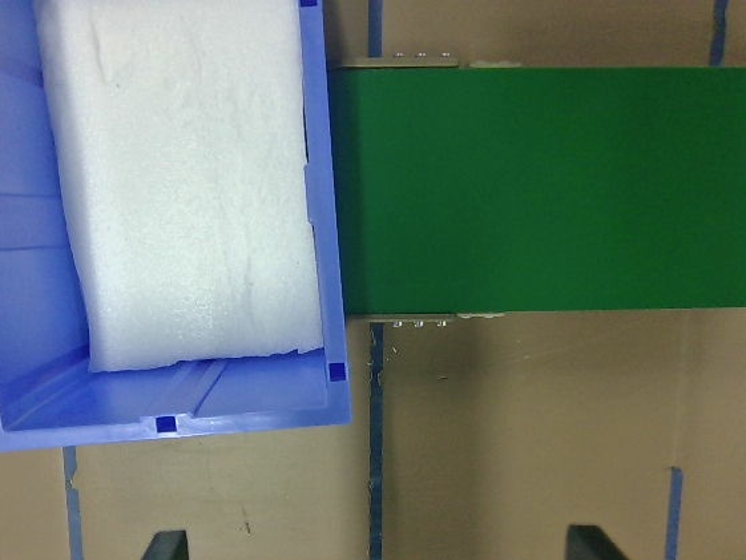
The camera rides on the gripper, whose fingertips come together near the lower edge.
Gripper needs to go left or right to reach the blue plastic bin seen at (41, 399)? left
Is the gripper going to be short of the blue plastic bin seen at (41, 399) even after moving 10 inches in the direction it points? no
